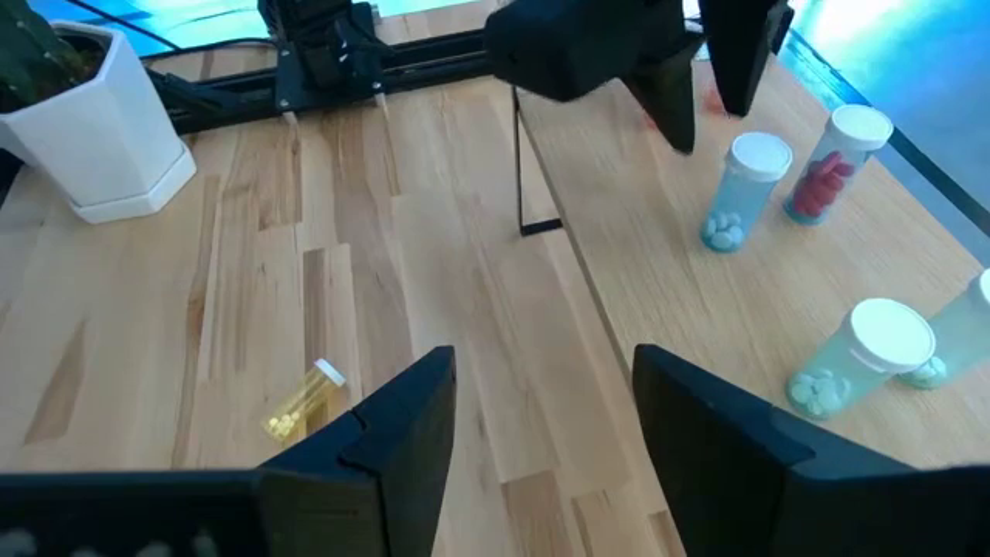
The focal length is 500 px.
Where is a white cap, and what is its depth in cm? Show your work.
Position in the image: (761, 155)
Endpoints: (730, 146), (790, 167)
Span in pixels = √((790 − 730)² + (167 − 146)²) = 64 px
True span ≈ 2.7 cm
Distance from the camera = focal length × true span / span in pixels = 500 × 2.7 / 64 = 21.1 cm
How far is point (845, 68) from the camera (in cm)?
193.3
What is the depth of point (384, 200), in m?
0.50
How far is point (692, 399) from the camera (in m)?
0.08
